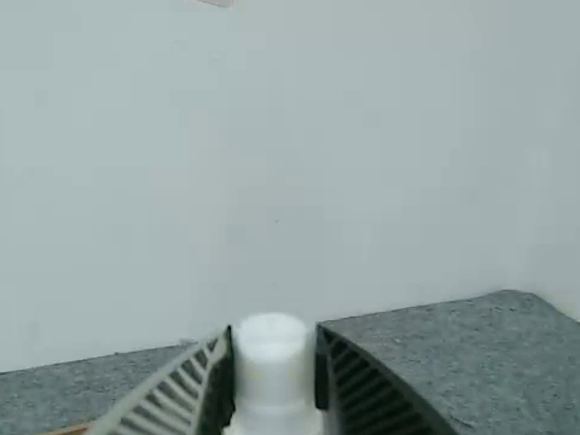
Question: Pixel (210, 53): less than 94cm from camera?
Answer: yes

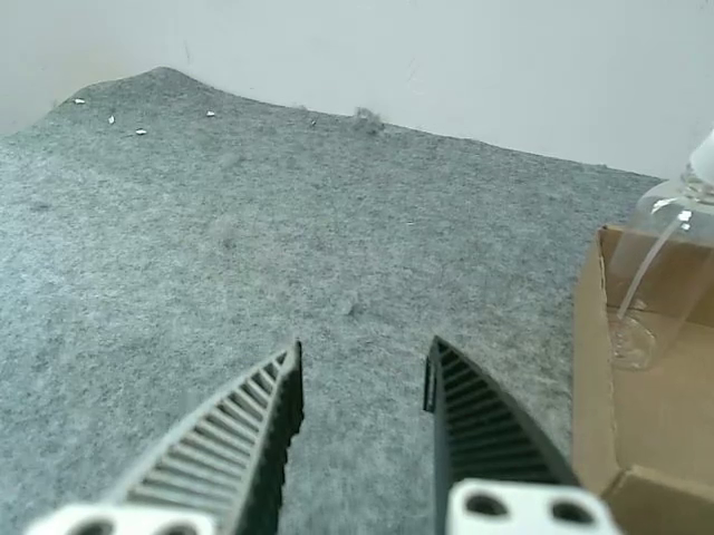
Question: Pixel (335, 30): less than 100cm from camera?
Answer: yes

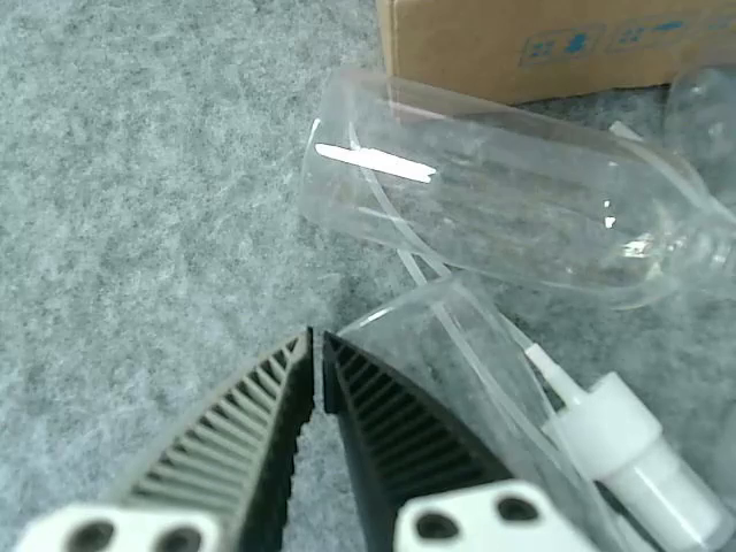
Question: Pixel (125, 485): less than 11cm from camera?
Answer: yes

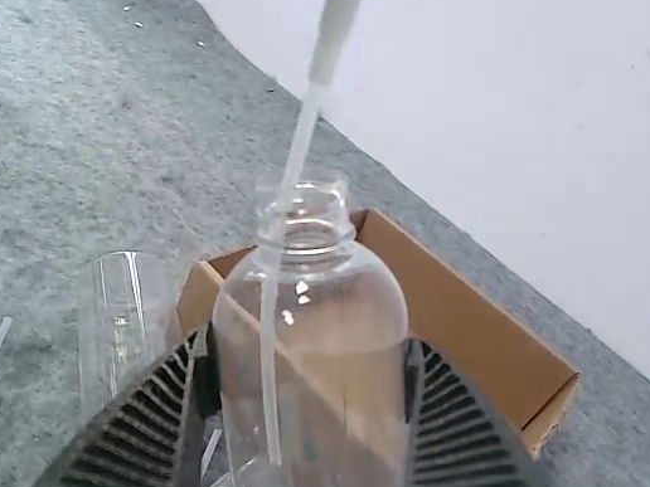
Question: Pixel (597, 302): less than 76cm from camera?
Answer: yes

